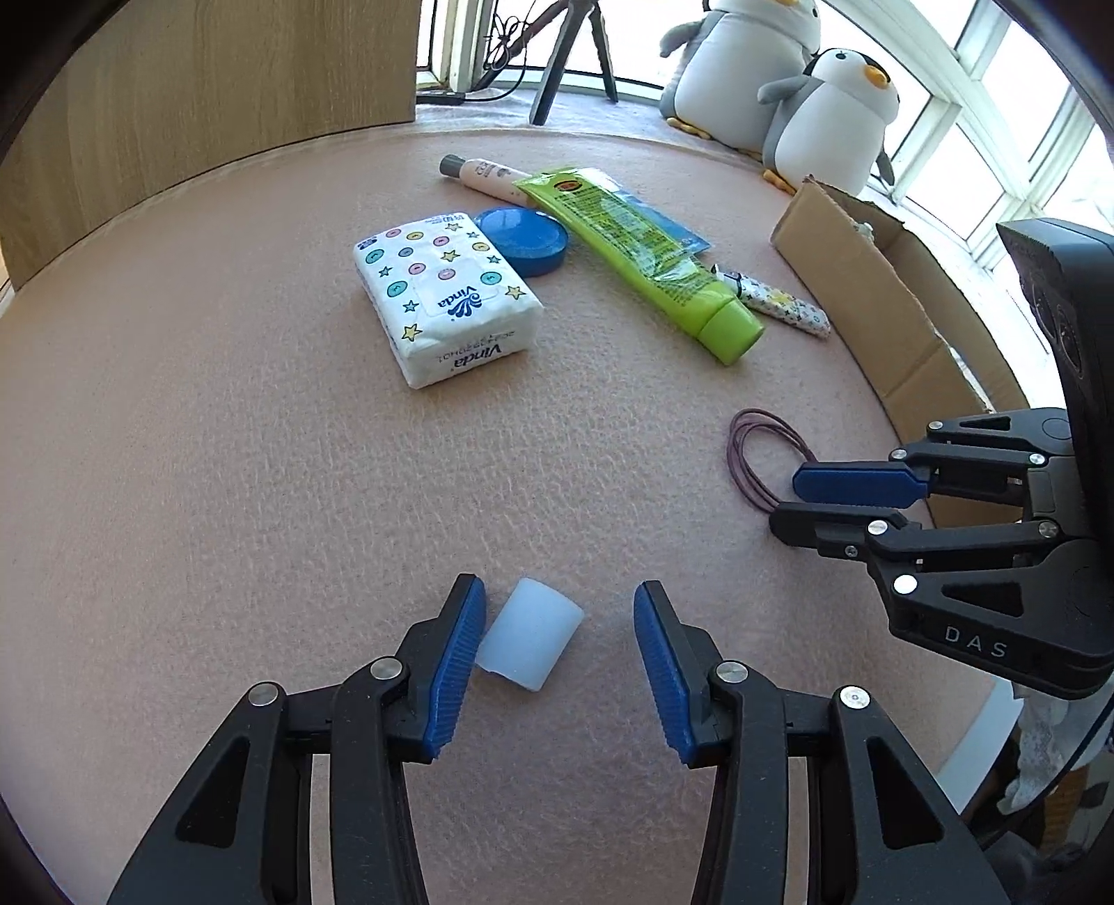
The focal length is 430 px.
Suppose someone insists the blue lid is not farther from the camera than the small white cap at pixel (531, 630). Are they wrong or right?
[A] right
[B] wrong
B
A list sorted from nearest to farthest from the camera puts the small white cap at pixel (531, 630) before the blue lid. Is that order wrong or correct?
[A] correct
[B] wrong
A
